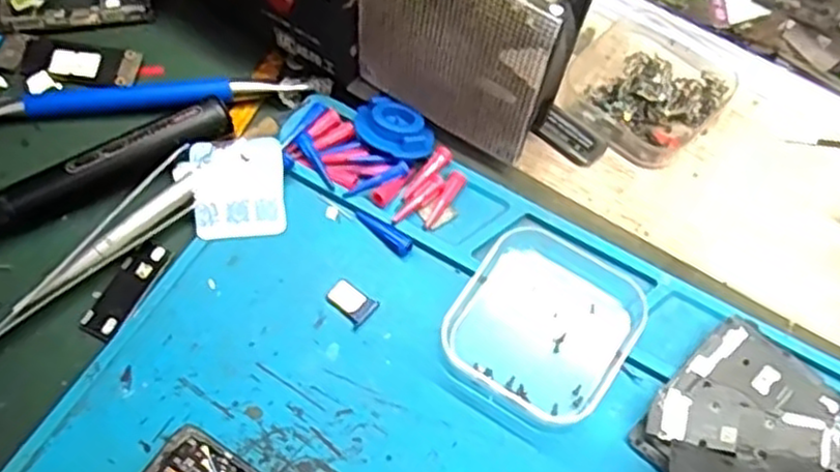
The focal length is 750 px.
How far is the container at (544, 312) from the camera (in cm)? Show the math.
Endpoints: (470, 278), (618, 373)
True size ≈ 6.7 cm
Size in pixels = √((618 − 470)² + (373 − 278)²) = 176 px
Depth = focal length × true size ÷ size in pixels = 750 × 6.7 ÷ 176 = 28.6 cm
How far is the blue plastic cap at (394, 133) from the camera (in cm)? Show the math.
Endpoints: (356, 111), (433, 147)
True size ≈ 3.6 cm
Size in pixels = √((433 − 356)² + (147 − 111)²) = 85 px
Depth = focal length × true size ÷ size in pixels = 750 × 3.6 ÷ 85 = 31.8 cm
